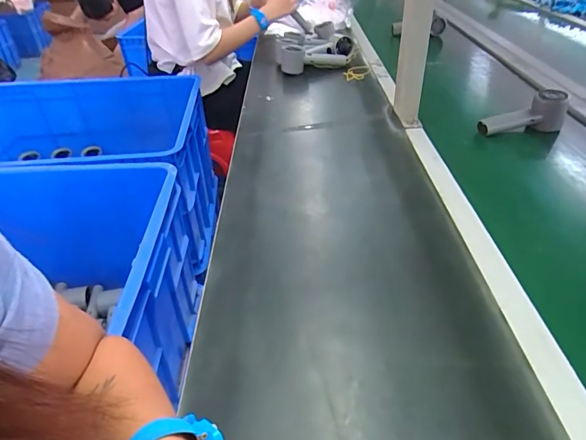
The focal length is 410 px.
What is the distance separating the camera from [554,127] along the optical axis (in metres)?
0.695

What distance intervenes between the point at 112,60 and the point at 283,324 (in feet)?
7.832

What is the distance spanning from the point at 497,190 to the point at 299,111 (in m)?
0.423

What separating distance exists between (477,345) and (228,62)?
1268mm

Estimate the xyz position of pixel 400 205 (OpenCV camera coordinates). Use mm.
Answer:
(148, -20, 546)

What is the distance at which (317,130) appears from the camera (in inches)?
29.81

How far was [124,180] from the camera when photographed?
830 mm

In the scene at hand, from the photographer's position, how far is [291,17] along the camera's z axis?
1278 millimetres

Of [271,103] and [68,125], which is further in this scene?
[68,125]

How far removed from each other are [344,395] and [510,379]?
0.141 metres

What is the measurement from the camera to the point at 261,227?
541 millimetres

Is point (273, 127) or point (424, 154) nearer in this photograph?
point (424, 154)

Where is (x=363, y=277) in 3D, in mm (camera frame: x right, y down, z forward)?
(80, 65, 455)

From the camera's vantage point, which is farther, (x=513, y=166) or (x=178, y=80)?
(x=178, y=80)

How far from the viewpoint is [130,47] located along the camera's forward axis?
1.529 metres

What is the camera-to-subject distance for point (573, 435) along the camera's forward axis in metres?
0.296

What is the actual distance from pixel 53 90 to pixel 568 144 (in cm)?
133.5

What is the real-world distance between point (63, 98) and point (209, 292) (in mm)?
1085

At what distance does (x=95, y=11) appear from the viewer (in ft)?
7.379

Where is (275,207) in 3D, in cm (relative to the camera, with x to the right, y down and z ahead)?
(-2.4, -1.8, 57.9)

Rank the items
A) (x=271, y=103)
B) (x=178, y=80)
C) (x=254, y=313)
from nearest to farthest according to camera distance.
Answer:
(x=254, y=313)
(x=271, y=103)
(x=178, y=80)

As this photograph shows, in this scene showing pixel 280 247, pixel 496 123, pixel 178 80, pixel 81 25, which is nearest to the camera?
pixel 280 247

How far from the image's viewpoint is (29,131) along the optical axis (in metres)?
1.274
